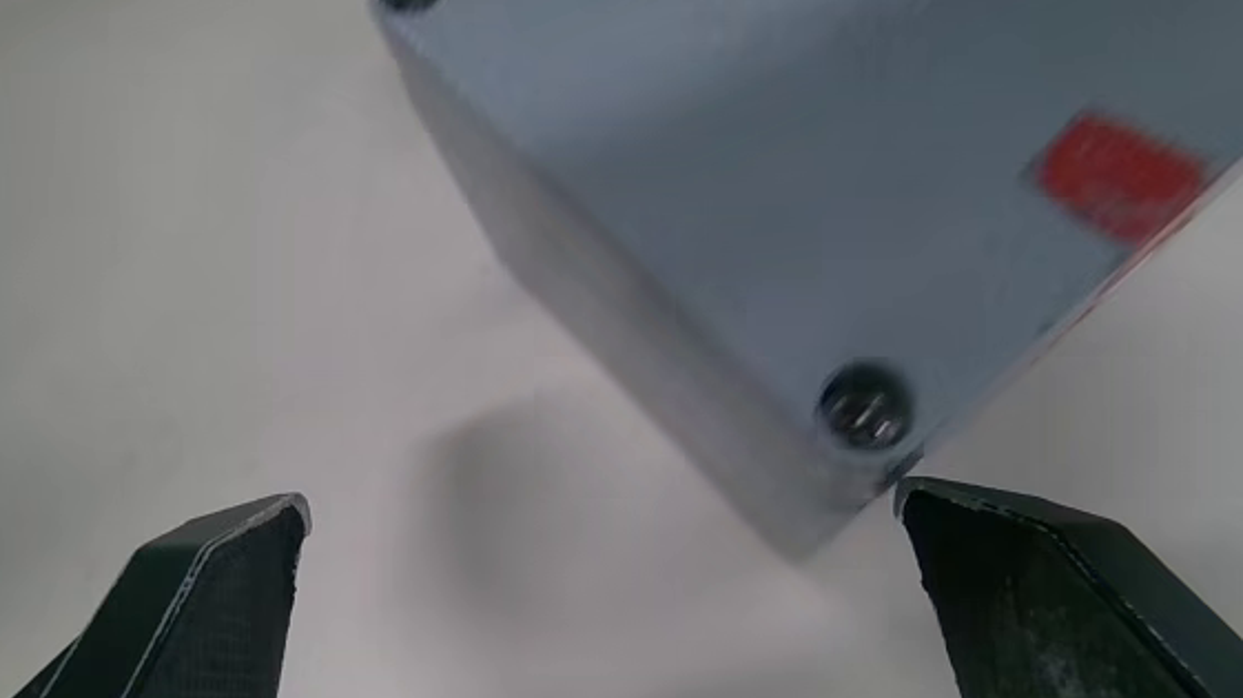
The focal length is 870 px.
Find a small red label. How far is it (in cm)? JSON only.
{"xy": [1131, 173], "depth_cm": 7.9}
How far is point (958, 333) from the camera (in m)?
0.08
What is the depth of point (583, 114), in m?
0.09
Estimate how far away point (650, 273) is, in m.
0.09
